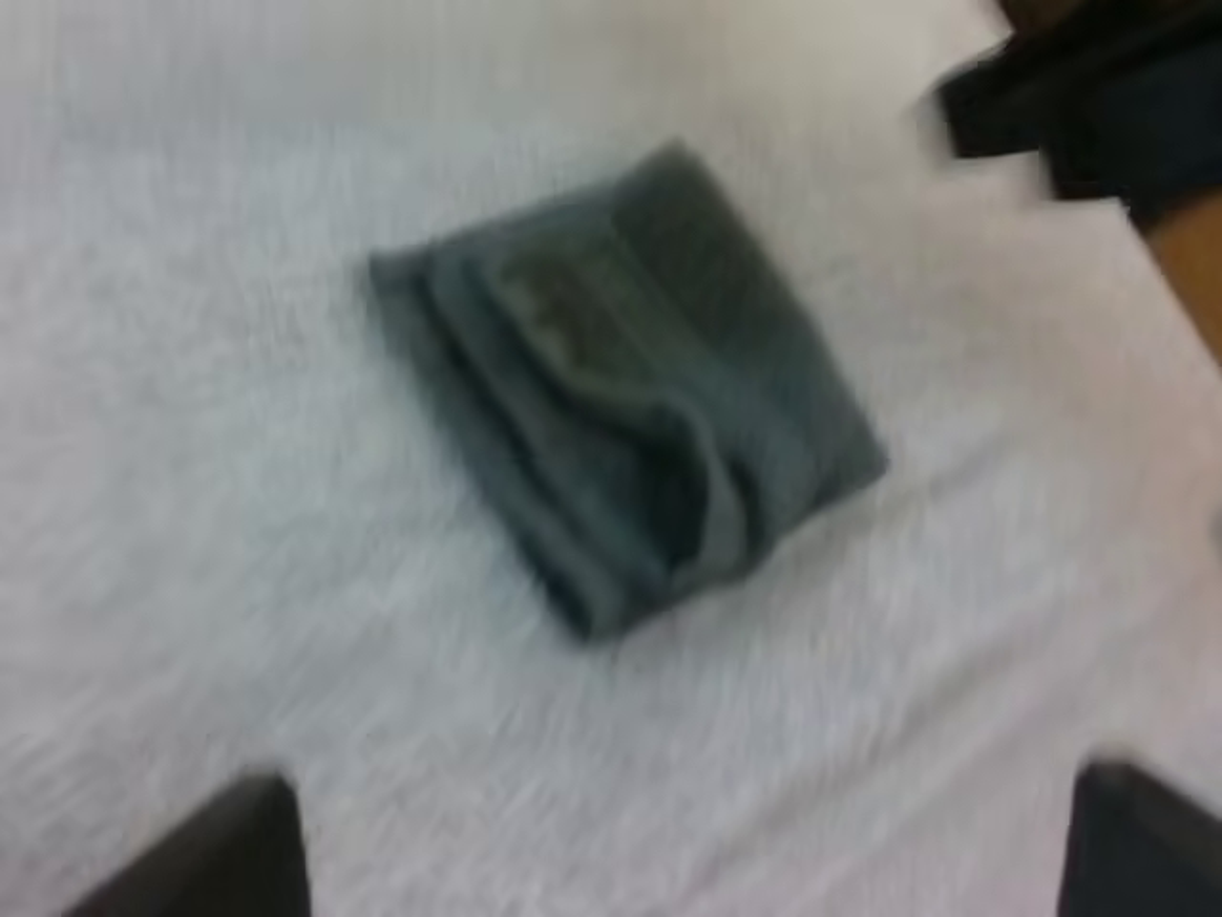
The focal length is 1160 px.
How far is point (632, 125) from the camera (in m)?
0.46
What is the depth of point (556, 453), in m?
0.37
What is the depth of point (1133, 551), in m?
0.51
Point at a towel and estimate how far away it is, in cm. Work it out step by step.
Position in the image: (623, 430)
Edge pixels: (525, 211), (748, 572)
Size in pixels = sqrt((748 - 525)^2 + (572 - 211)^2) = 424 px
Real size: about 14.7 cm
Depth = focal length * real size / size in pixels = 1160 * 14.7 / 424 = 40.2 cm
